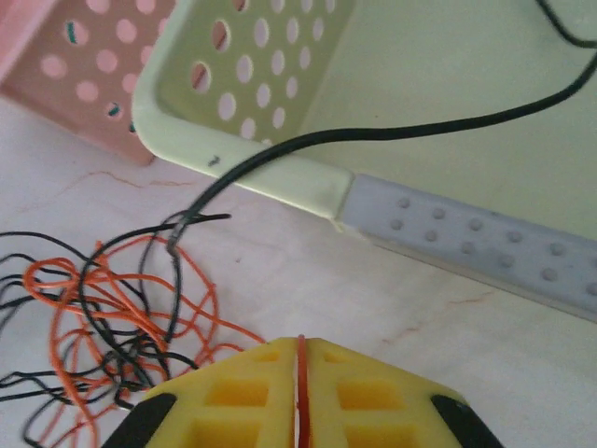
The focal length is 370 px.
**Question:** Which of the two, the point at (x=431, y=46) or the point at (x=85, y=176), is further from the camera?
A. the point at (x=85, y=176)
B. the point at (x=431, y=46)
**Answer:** A. the point at (x=85, y=176)

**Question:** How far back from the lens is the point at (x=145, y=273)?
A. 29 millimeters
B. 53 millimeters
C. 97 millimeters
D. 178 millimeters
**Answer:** D. 178 millimeters

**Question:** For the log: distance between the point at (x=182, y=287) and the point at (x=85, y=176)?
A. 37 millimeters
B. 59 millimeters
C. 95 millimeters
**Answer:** C. 95 millimeters

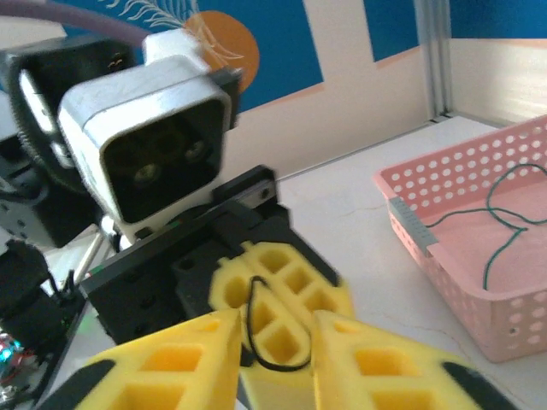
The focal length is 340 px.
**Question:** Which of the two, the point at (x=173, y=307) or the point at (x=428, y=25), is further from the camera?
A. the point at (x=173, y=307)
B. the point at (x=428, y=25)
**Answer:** B. the point at (x=428, y=25)

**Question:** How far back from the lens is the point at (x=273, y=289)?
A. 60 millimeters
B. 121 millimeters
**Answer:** B. 121 millimeters

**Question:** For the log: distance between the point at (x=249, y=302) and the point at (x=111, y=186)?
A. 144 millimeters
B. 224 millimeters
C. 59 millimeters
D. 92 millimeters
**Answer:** C. 59 millimeters

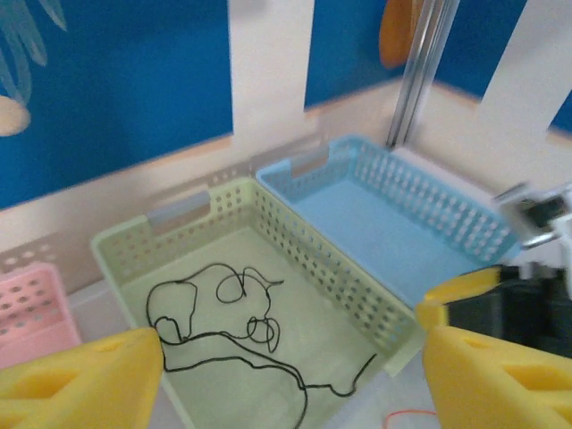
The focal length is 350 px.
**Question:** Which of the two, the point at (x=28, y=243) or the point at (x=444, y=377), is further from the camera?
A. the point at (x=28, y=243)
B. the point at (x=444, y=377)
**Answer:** A. the point at (x=28, y=243)

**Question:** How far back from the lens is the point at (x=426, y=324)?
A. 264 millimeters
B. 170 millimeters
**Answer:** A. 264 millimeters

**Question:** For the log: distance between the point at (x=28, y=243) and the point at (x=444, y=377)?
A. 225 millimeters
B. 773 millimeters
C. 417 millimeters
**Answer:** C. 417 millimeters

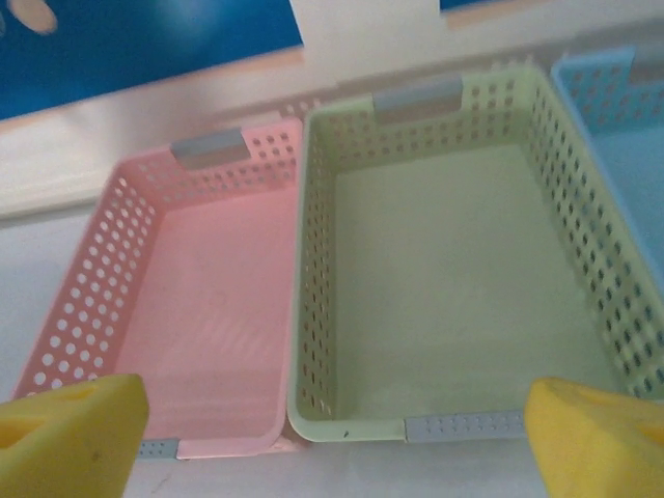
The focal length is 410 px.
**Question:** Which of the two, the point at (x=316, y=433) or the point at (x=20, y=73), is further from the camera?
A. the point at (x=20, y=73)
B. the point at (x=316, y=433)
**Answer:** A. the point at (x=20, y=73)

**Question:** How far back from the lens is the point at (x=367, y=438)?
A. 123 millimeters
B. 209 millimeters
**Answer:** B. 209 millimeters

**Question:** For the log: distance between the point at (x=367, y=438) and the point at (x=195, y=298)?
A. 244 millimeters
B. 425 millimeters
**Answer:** A. 244 millimeters

